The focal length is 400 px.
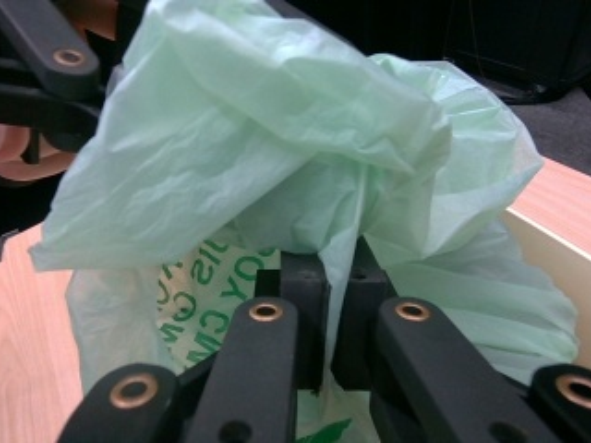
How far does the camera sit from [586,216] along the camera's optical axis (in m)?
0.35

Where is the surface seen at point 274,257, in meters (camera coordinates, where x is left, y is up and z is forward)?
(0.005, -0.009, 0.099)

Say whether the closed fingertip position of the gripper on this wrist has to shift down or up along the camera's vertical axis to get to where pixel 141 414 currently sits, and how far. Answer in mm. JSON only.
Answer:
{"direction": "down", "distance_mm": 18}

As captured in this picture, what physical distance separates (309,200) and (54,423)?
320mm

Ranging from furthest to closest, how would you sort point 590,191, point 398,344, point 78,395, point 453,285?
point 590,191
point 78,395
point 453,285
point 398,344

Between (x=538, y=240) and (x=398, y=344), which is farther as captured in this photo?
(x=538, y=240)

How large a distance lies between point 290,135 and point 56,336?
0.37 metres

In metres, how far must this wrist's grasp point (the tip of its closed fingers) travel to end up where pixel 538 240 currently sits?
0.12

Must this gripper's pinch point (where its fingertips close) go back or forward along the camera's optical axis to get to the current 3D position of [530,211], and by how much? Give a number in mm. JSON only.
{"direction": "forward", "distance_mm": 256}

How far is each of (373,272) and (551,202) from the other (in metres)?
0.36

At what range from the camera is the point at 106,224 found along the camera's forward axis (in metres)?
0.08

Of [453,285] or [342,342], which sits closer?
[342,342]

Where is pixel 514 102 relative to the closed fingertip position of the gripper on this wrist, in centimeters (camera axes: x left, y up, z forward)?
(-84.3, 46.9, 146.4)

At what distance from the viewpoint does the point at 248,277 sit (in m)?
0.10

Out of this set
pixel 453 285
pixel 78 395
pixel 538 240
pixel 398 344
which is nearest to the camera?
pixel 398 344

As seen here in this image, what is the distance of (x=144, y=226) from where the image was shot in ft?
0.26

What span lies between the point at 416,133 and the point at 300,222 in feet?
0.10

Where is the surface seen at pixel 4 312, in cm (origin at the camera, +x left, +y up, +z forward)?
(28.7, -9.0, 38.3)

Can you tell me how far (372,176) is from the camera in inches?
3.46

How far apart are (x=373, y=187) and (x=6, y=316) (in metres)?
0.43

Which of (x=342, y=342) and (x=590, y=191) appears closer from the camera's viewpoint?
(x=342, y=342)

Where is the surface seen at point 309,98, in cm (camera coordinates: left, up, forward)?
(-0.3, 2.3, 7.7)

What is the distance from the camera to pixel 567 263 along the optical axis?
0.17 metres

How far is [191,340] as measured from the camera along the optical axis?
0.368 ft

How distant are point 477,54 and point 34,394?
69.30 inches

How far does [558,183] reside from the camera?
0.39 m

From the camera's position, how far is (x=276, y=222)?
0.09 meters
